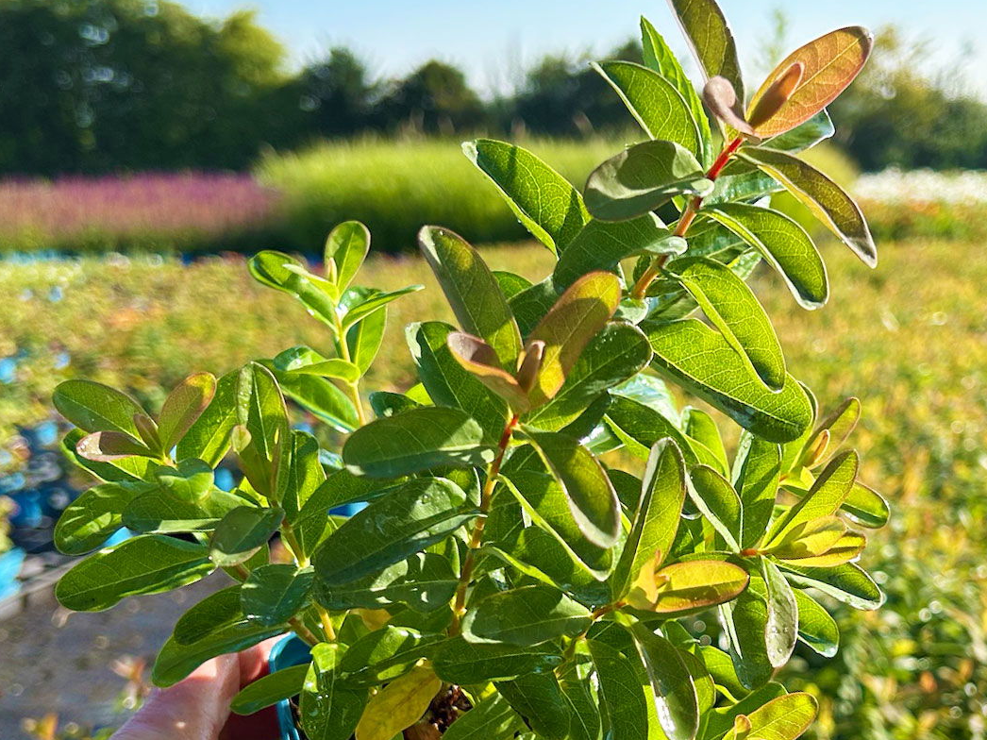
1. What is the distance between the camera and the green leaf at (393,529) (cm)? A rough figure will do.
35 cm.
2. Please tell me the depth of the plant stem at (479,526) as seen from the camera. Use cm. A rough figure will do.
38 cm.
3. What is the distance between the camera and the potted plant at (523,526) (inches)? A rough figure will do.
15 in.
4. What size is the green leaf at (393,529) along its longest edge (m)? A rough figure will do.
0.04 m.
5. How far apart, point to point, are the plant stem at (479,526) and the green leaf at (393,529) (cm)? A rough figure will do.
4 cm.
